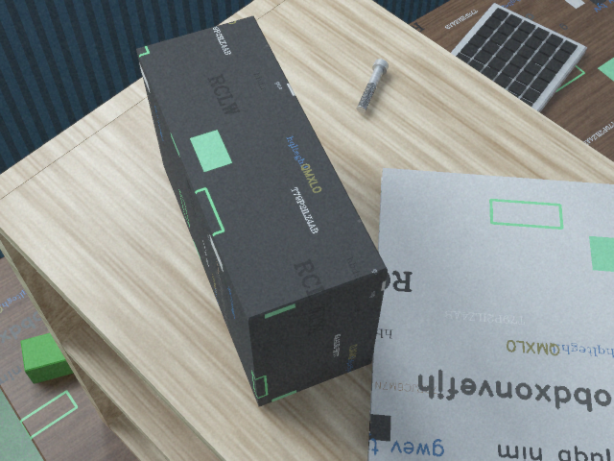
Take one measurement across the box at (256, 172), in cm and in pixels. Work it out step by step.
True size ≈ 18.1 cm
Opposite edges: (201, 31), (337, 376)
Size in pixels = √((337 - 201)² + (376 - 31)²) = 371 px
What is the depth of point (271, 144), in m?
0.374
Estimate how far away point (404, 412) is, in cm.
39.9
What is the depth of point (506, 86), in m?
0.989
